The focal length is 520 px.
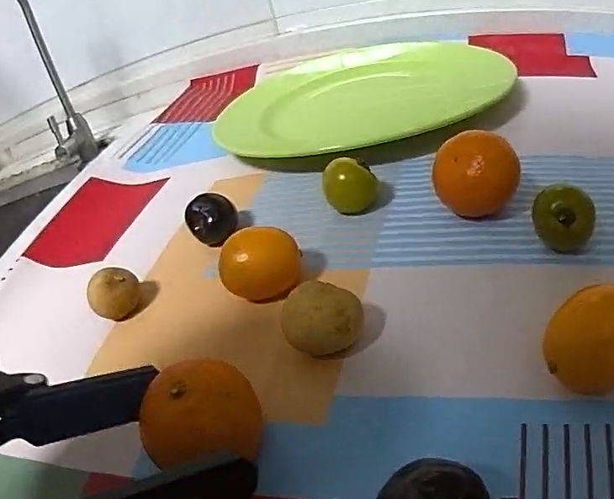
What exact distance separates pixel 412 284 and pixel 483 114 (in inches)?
6.87

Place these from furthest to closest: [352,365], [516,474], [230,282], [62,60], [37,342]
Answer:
[62,60] → [37,342] → [230,282] → [352,365] → [516,474]

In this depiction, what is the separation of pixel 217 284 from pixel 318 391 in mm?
91

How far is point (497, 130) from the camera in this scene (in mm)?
298

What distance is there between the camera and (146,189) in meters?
0.372

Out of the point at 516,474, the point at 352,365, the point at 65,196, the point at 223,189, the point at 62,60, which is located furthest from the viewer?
the point at 62,60

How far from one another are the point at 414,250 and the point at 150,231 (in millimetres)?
171

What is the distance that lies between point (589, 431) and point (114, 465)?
16.7cm

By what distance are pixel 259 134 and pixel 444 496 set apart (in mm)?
294

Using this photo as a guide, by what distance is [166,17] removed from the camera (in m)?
0.524

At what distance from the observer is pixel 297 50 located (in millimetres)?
496

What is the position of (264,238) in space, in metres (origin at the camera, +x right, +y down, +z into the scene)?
(-0.017, -0.005, 0.212)

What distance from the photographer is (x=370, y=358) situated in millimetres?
178

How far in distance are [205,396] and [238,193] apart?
0.187 m

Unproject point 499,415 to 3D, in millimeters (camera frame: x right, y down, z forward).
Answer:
(58, 50, 144)

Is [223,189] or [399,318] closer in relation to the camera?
[399,318]

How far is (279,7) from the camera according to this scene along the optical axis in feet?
1.605

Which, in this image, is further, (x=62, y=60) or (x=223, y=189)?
(x=62, y=60)

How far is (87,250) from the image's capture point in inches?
12.79

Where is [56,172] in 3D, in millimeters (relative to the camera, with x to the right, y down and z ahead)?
(-304, -106, 574)

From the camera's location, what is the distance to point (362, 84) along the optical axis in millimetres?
409

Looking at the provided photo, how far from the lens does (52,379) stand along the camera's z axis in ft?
0.752

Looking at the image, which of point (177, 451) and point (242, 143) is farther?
point (242, 143)
